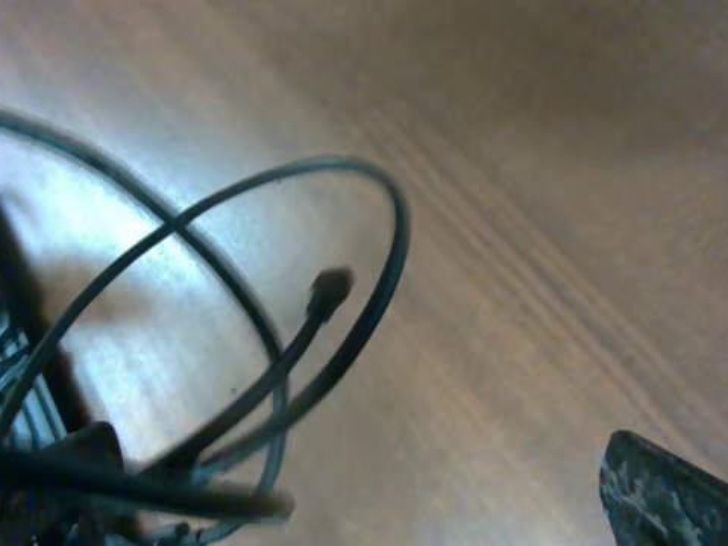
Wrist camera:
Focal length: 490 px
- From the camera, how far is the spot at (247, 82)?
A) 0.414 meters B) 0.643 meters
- A
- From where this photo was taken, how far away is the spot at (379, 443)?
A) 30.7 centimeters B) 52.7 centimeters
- A
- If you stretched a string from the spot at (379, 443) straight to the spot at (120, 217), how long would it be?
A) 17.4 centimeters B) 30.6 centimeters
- B
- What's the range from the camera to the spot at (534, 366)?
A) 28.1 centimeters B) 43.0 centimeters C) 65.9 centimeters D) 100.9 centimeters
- A
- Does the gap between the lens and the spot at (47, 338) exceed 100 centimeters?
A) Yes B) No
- B
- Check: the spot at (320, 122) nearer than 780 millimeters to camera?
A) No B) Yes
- B
